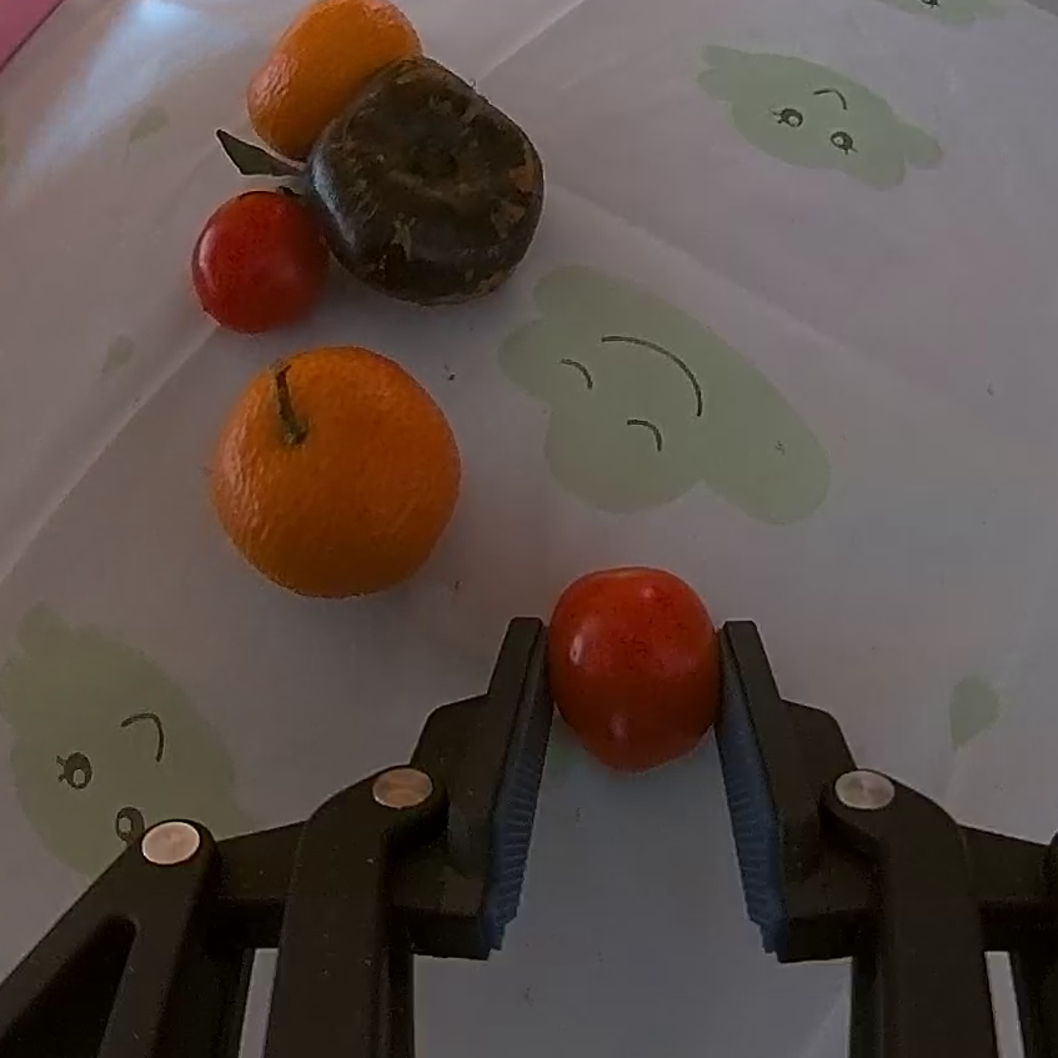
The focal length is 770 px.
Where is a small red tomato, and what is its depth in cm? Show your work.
Position in the image: (633, 661)
Edges: (548, 673), (718, 665)
Size in pixels = sqrt((718 - 548)**2 + (673 - 665)**2) = 170 px
Physical size ~ 2.5 cm
Depth = focal length * physical size / size in pixels = 770 * 2.5 / 170 = 11.3 cm
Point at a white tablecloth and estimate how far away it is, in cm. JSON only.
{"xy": [961, 342], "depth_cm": 15.7}
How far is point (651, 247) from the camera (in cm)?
16.1
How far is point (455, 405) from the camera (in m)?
0.141
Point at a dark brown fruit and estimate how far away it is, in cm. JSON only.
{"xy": [430, 190], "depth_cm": 12.9}
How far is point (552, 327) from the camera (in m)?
0.150
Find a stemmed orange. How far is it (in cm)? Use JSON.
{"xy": [335, 467], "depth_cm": 10.1}
